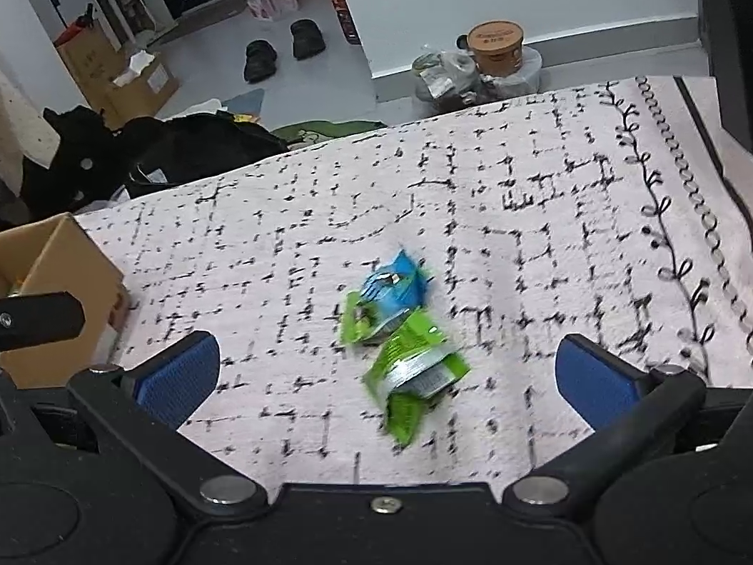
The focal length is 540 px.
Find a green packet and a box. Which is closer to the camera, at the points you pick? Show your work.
Green packet: at (416, 363), depth: about 24.1 cm
Box: at (51, 254), depth: about 33.6 cm
Comparison: 24.1 < 33.6
Closer: green packet
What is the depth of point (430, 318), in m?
0.282
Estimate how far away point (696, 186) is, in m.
0.287
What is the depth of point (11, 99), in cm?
95.1
